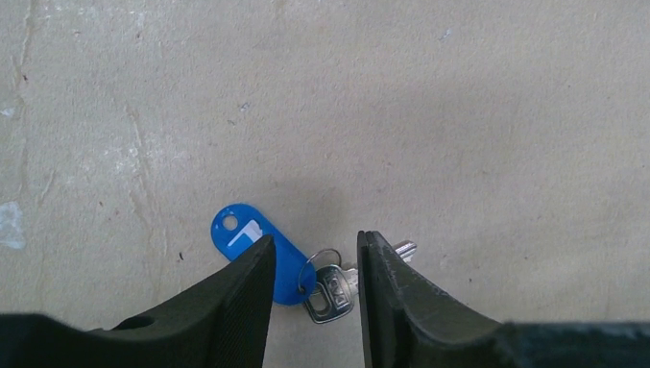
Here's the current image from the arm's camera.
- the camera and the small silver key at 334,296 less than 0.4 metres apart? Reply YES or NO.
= YES
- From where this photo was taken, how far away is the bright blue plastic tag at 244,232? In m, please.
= 0.166
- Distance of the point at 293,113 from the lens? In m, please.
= 0.167
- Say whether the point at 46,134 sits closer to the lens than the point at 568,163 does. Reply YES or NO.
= YES
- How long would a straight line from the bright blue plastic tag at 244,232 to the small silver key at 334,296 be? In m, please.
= 0.046
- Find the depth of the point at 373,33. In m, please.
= 0.169
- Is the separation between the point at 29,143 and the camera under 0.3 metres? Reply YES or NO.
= YES
